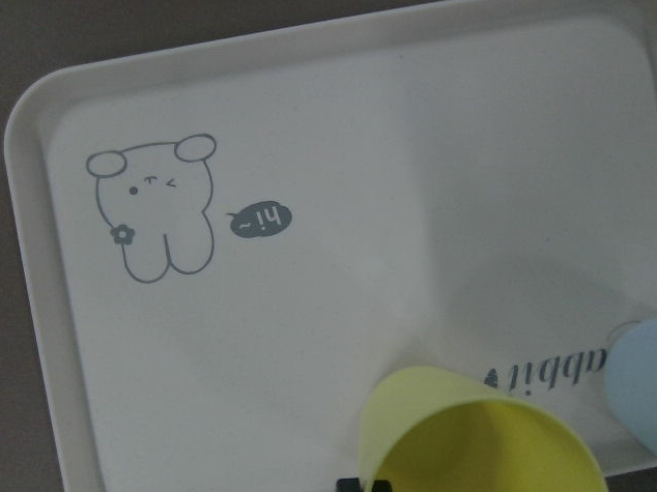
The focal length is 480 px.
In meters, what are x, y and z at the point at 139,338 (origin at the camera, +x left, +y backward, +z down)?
(0.088, -0.225, 0.043)

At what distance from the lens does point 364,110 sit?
0.23m

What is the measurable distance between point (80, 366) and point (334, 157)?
15.3 cm

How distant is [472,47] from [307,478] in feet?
0.72

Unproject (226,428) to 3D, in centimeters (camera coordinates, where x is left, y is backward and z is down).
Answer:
(4.8, -22.7, 8.6)

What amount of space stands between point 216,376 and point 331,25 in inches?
6.84

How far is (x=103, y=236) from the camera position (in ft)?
0.73

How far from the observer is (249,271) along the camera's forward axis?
0.23 m

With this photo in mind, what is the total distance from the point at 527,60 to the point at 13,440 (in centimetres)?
30.3

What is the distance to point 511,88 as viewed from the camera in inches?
9.15

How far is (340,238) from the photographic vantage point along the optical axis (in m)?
0.23

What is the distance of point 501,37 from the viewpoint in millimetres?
231

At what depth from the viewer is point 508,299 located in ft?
0.77

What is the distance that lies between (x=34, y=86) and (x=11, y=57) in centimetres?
2.1

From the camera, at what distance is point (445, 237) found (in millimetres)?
232

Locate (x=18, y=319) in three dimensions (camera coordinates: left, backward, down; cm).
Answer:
(14.4, -22.3, 3.4)

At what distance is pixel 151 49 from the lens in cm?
22.6

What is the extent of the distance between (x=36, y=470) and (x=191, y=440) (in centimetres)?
7.4
